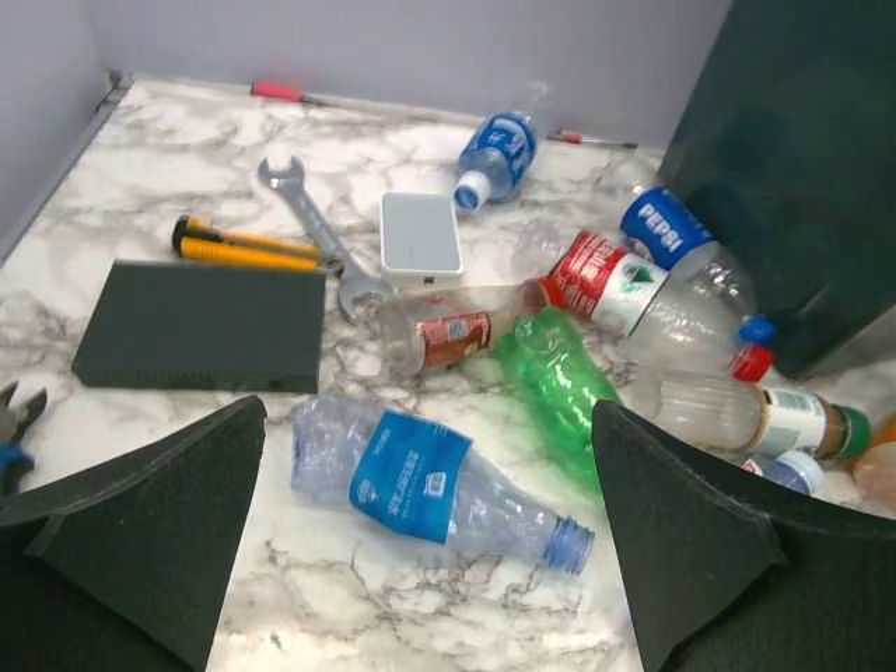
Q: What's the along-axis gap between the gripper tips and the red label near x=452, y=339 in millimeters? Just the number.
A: 168
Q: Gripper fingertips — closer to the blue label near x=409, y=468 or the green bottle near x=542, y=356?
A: blue label
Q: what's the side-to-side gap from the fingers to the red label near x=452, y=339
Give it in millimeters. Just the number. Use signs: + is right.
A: +7
